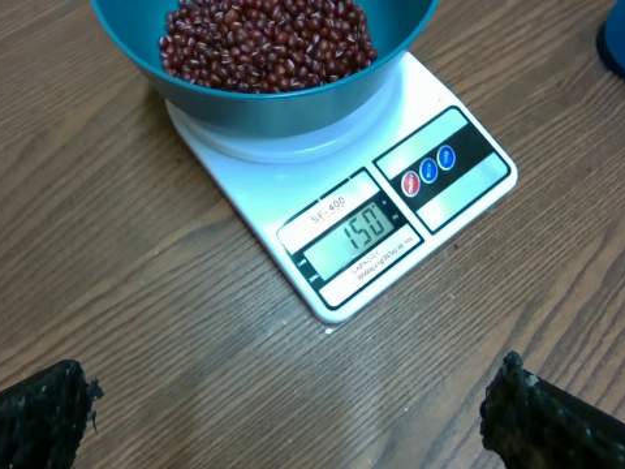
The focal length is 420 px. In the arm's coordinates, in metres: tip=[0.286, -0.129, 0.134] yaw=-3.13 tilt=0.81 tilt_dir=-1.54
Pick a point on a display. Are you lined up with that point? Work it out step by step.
Display: at (362, 233)
Where the gripper would land, going straight down: (298, 390)
Offset right in the picture ≈ 0.036 m
Offset up in the picture ≈ 0.084 m
Picture right, in the arm's axes = (cos(yaw), sin(yaw)) = (cos(-3.13), sin(-3.13)) = (-1.000, -0.012)
Picture up, in the arm's axes = (-sin(yaw), cos(yaw)) = (0.012, -1.000)
Move = offset right × picture right + offset up × picture up = 0.036 × (-1.000, -0.012) + 0.084 × (0.012, -1.000) = (-0.035, -0.084) m
New position = tip + move = (0.286, -0.129) + (-0.035, -0.084) = (0.251, -0.213) m
Distance to move = √((-0.035)² + (-0.084)²) = 0.091 m
Lined up (within 0.02 m)? 0.091 ≥ 0.02, so no
